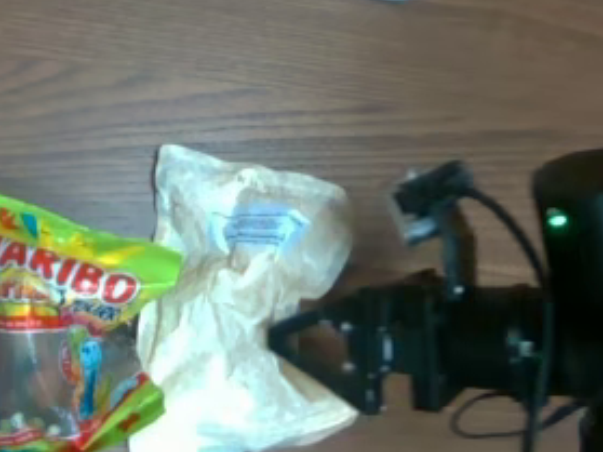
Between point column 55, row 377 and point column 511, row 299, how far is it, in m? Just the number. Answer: 0.259
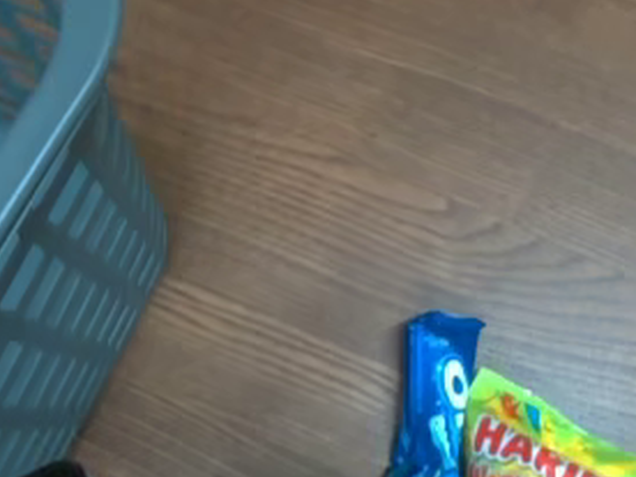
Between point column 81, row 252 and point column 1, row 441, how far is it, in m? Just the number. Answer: 0.091
